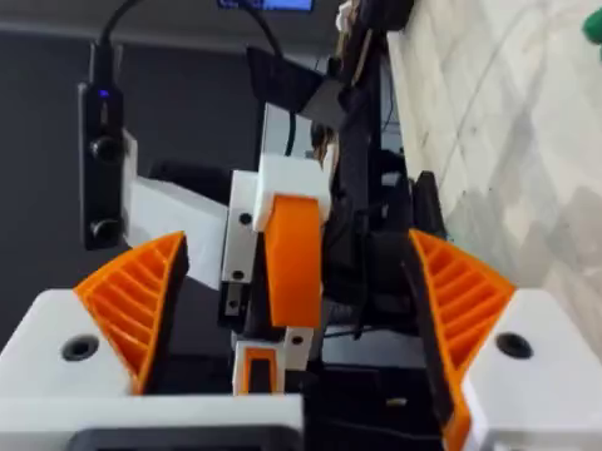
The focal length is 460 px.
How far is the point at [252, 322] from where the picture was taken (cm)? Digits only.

30.4

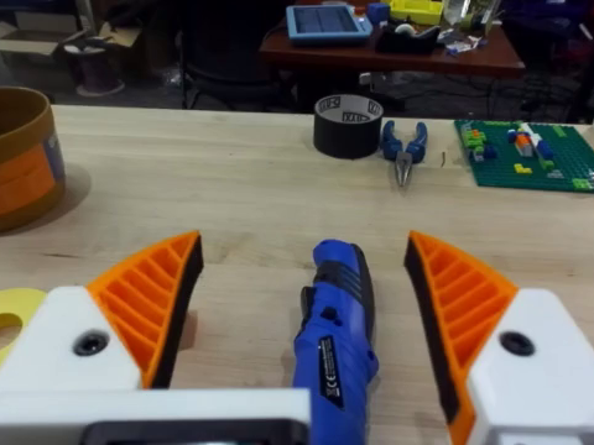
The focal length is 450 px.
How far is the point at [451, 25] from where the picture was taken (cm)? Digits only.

137.0

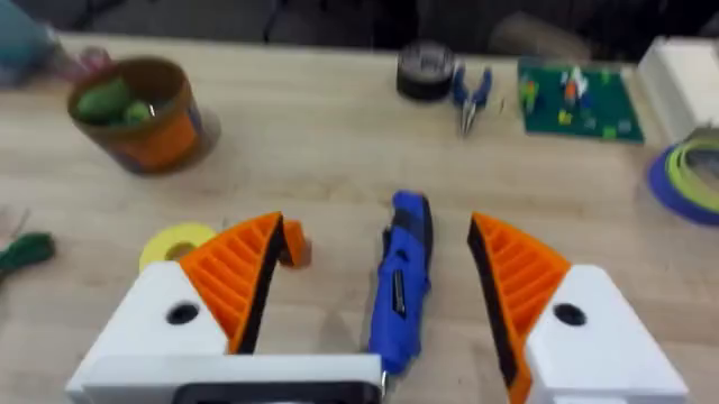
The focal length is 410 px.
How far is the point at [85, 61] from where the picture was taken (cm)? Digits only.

67.2

